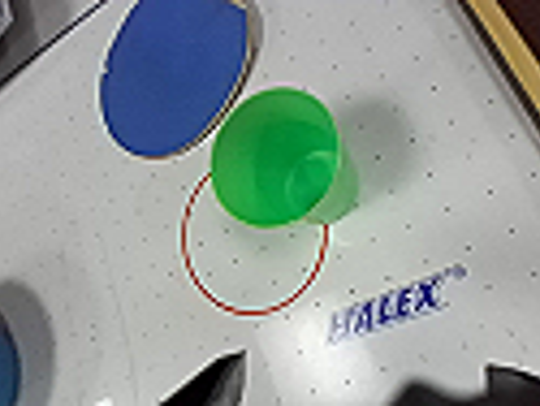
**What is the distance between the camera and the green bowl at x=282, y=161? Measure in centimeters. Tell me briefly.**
Along the camera's viewing axis, the green bowl at x=282, y=161 is 23.4 centimeters out.

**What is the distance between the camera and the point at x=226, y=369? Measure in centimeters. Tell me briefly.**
Along the camera's viewing axis, the point at x=226, y=369 is 10.3 centimeters out.

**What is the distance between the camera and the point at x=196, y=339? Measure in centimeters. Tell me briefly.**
Along the camera's viewing axis, the point at x=196, y=339 is 27.4 centimeters out.

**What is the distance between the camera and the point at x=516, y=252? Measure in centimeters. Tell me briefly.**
Along the camera's viewing axis, the point at x=516, y=252 is 18.3 centimeters out.

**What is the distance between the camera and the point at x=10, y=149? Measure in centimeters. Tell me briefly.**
Along the camera's viewing axis, the point at x=10, y=149 is 40.8 centimeters out.

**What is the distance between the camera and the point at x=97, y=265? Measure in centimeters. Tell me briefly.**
Along the camera's viewing axis, the point at x=97, y=265 is 33.0 centimeters out.

